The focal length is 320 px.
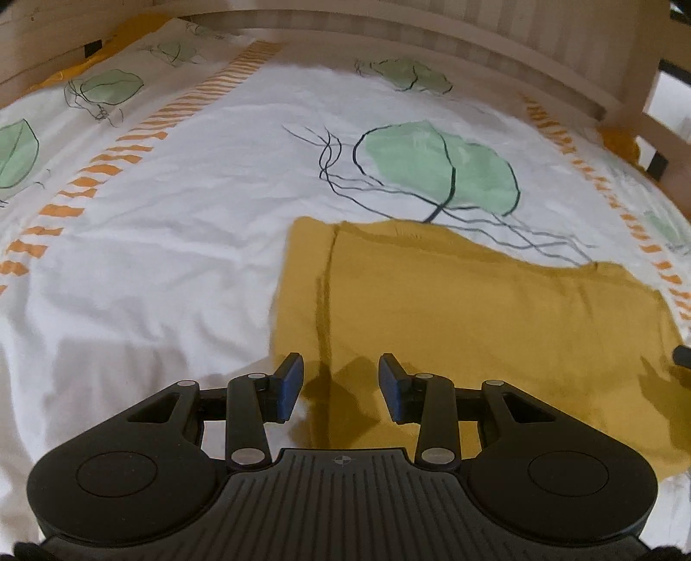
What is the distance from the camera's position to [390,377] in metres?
0.12

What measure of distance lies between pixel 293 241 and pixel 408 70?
0.84 metres

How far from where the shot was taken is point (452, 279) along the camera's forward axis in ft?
0.80

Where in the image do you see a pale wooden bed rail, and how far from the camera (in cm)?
(432, 39), 84.2 cm

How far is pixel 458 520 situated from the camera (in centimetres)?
4.3

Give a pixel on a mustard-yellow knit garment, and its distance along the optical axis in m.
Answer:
(475, 311), 0.225 m

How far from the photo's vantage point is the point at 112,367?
15.8 cm

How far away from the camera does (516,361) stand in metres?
0.20

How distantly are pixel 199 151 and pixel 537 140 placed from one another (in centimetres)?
72.8

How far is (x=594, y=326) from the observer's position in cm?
22.9

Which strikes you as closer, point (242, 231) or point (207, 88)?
point (242, 231)

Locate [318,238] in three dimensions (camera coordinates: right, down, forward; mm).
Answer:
(-18, -39, 247)

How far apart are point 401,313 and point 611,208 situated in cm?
56.6

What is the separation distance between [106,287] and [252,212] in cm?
14.7

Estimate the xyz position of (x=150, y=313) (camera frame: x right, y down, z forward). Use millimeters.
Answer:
(-130, 17, 191)

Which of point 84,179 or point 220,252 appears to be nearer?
point 220,252

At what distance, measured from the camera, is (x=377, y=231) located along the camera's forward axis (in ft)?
0.94

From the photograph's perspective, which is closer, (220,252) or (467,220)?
(220,252)

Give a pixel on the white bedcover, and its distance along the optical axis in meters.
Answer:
(172, 241), 0.241 meters

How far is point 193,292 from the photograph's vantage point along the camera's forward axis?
21.0 cm
